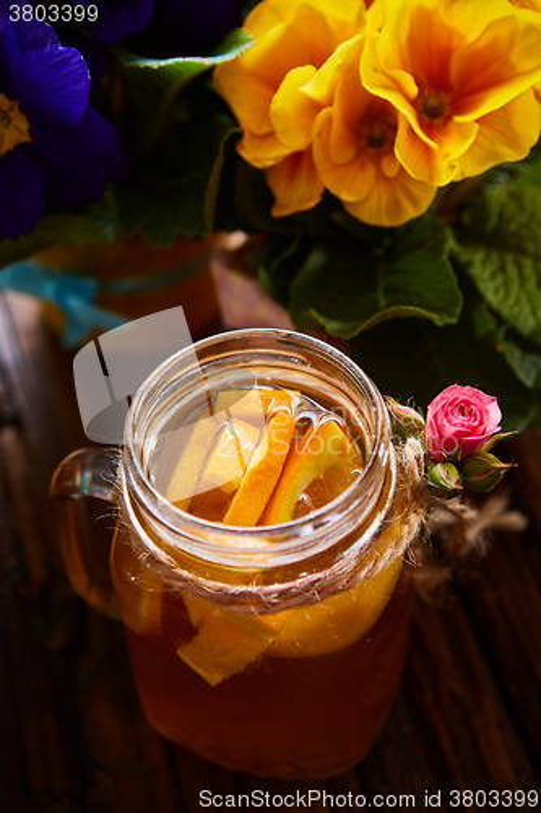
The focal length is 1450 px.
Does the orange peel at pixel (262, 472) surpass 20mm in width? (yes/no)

no

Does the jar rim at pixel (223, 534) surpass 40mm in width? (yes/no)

yes

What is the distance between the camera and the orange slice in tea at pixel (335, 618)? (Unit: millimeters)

386

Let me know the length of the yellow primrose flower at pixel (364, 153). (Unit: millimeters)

54

